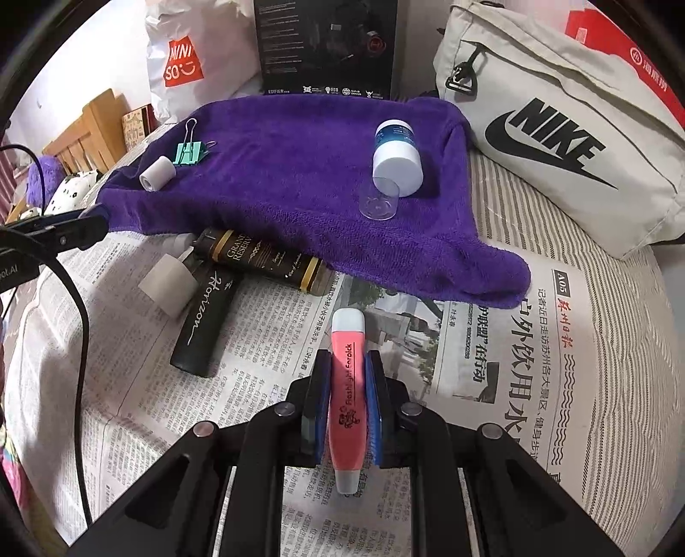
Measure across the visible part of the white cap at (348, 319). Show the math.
Physical size ≈ 1.5 cm
Edge pixels: (332, 319), (364, 320)
Size in pixels = √((364 − 332)² + (320 − 319)²) = 32 px
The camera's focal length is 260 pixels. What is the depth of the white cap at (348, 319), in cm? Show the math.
Depth = focal length × physical size / size in pixels = 260 × 1.5 / 32 = 12.2 cm
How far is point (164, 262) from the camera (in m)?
0.129
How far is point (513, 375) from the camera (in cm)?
11.7
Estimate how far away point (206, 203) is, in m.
0.139
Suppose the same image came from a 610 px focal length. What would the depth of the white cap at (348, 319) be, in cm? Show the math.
Depth = focal length × physical size / size in pixels = 610 × 1.5 / 32 = 28.6 cm
